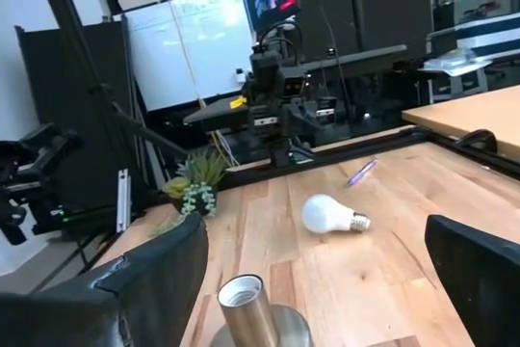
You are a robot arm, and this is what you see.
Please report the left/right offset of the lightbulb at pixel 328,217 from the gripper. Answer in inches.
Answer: About 1.8 inches right, I think.
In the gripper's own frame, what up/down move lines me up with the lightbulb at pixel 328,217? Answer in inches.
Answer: It's 6.4 inches down.
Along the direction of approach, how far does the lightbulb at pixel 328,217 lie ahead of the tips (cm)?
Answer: The lightbulb at pixel 328,217: 31.3 centimetres.
